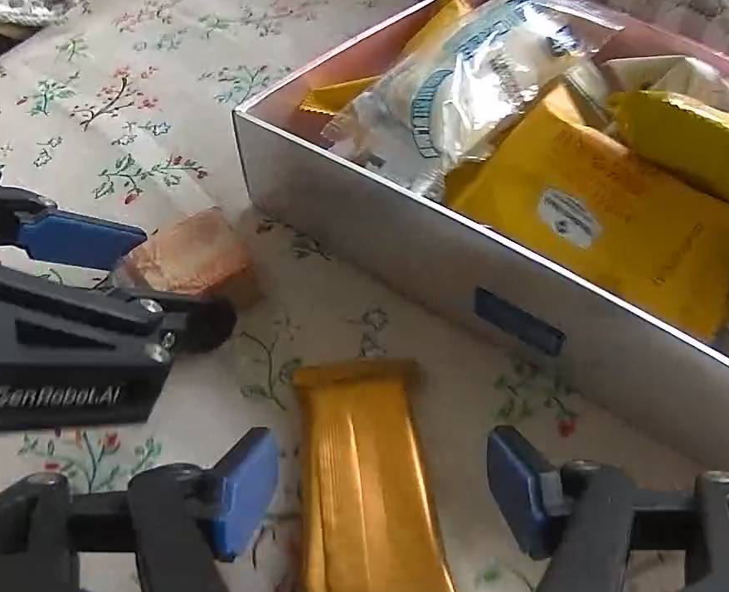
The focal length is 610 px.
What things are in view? There is an open box of wrapped packets, a gold-wrapped item, a small brownish block, robot grippers and a floral tablecloth.
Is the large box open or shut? The large box is open.
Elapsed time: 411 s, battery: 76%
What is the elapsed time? The elapsed time is 411 s.
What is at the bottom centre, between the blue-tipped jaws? It is a long item in a shiny gold wrapper.
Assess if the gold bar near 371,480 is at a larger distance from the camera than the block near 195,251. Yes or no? No
